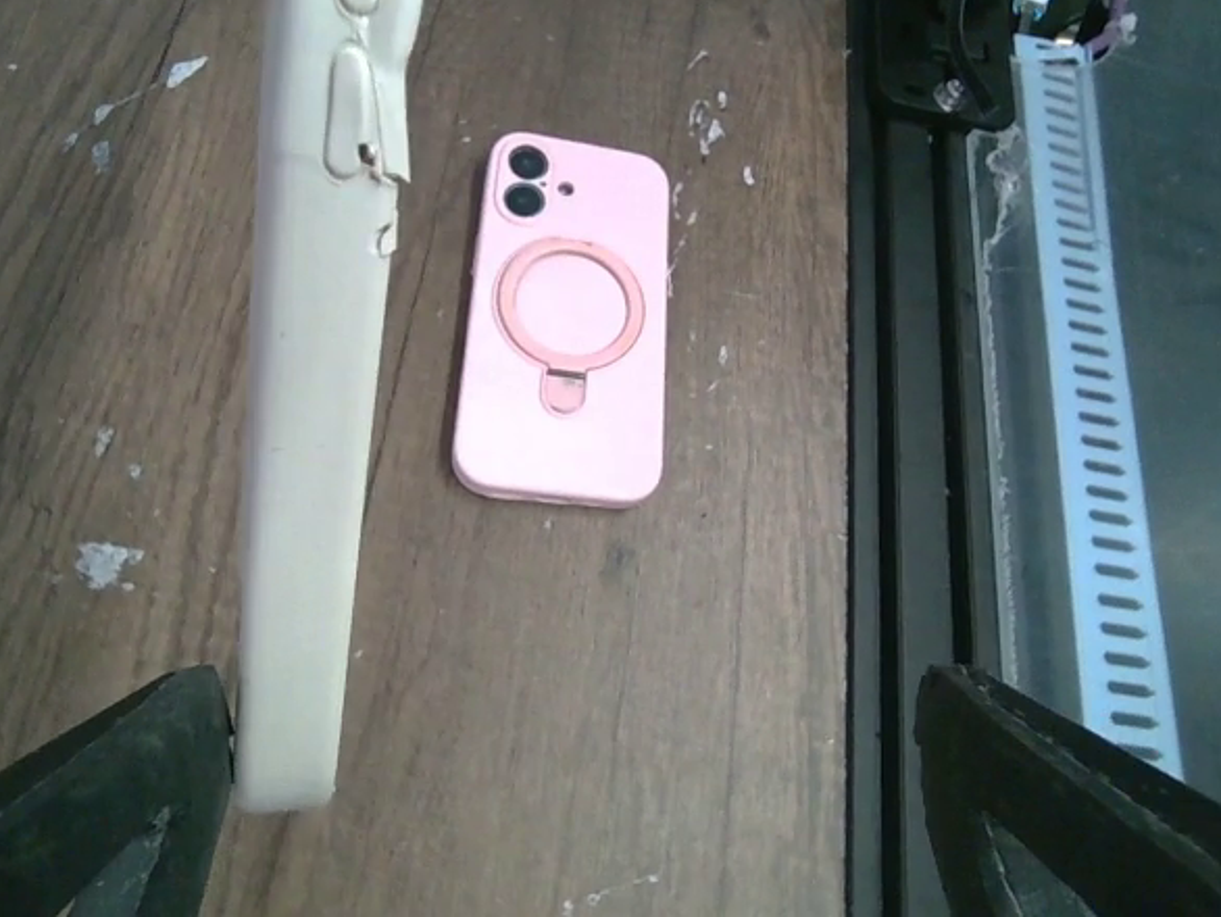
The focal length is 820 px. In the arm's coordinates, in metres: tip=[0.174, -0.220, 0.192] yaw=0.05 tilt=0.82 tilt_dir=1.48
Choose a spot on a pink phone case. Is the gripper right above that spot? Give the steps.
Pink phone case: pixel (561, 411)
Going straight down, the gripper lands at: (491, 734)
Offset right in the image ≈ 0.023 m
Offset up in the image ≈ 0.110 m
Image right, in the arm's axes = (cos(yaw), sin(yaw)) = (cos(0.05), sin(0.05)) = (0.999, 0.050)
Image up, in the arm's axes = (-sin(yaw), cos(yaw)) = (-0.050, 0.999)
Move = offset right * image right + offset up * image up = 0.023 * (0.999, 0.050) + 0.110 * (-0.050, 0.999) = (0.017, 0.111) m
Target = tip + move = (0.174, -0.220) + (0.017, 0.111) = (0.191, -0.109) m
Length of the move = sqrt(0.017^2 + 0.111^2) = 0.112 m
Lined up (within 0.02 m)? 0.112 >= 0.02, so no
